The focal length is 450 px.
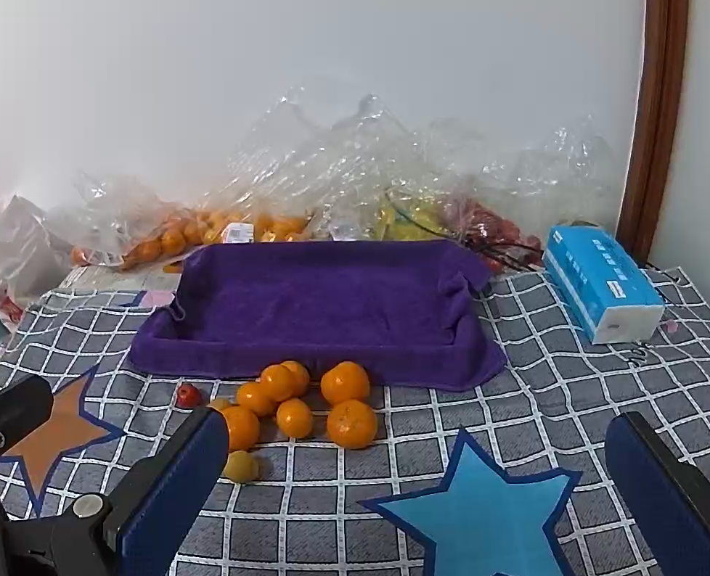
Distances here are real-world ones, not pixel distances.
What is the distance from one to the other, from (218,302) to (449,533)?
1.269 ft

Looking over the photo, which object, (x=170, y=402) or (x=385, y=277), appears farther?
(x=385, y=277)

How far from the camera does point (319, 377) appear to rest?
1.393 ft

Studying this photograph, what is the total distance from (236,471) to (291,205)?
418mm

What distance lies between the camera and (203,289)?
54.9 cm

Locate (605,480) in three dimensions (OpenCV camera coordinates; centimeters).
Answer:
(19.4, 15.6, 29.2)

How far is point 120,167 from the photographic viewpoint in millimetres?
690

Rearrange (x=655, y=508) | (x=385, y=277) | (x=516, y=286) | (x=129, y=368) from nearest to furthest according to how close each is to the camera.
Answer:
(x=655, y=508), (x=129, y=368), (x=516, y=286), (x=385, y=277)

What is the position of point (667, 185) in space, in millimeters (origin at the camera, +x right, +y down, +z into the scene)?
(509, -172, 593)

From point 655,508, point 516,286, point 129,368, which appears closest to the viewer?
point 655,508

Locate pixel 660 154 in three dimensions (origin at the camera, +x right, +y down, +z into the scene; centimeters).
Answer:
(49.1, -22.1, 58.3)

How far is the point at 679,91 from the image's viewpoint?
1.686ft

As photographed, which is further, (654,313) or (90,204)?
(90,204)

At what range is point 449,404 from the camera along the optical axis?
38.9 cm

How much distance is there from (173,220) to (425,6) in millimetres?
504

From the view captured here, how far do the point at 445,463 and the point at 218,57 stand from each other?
0.623m

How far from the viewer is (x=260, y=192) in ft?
2.123

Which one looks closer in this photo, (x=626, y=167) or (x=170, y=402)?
(x=170, y=402)

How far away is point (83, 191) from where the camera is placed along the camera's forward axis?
526mm

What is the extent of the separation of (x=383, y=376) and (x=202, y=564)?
236mm

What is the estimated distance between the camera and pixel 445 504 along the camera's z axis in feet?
0.990

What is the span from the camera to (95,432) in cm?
37.5

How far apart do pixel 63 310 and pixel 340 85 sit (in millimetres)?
519
